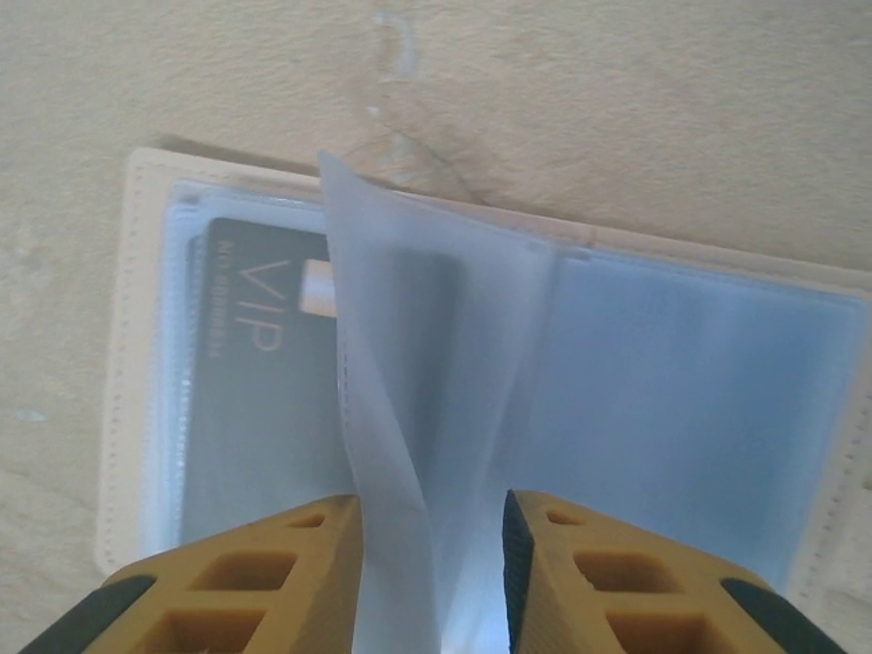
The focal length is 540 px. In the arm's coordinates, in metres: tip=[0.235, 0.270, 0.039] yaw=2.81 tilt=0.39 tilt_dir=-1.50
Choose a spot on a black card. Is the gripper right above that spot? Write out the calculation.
Black card: pixel (265, 455)
Going straight down, the gripper lands at: (453, 471)
Offset right in the picture ≈ -0.043 m
Offset up in the picture ≈ 0.001 m
Picture right, in the arm's axes = (cos(yaw), sin(yaw)) = (cos(2.81), sin(2.81)) = (-0.946, 0.326)
Picture up, in the arm's axes = (-sin(yaw), cos(yaw)) = (-0.326, -0.946)
Move = offset right × picture right + offset up × picture up = -0.043 × (-0.946, 0.326) + 0.001 × (-0.326, -0.946) = (0.040, -0.015) m
New position = tip + move = (0.235, 0.270) + (0.040, -0.015) = (0.275, 0.255) m
Length of the move = √(0.040² + (-0.015)²) = 0.043 m
Lined up (within 0.02 m)? 0.043 ≥ 0.02, so no
